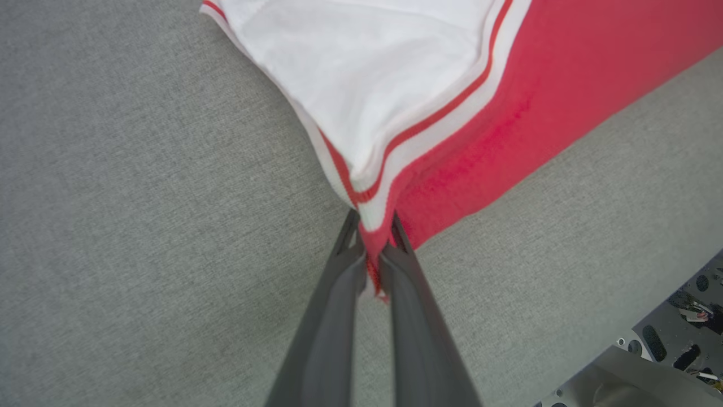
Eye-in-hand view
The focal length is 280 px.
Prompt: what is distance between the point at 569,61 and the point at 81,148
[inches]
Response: 10.7in

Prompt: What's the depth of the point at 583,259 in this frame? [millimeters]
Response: 161mm

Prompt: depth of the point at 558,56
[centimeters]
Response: 15.7cm

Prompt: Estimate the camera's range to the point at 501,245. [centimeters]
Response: 15.3cm

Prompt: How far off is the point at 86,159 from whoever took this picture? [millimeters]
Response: 134mm

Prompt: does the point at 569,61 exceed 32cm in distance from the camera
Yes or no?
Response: No

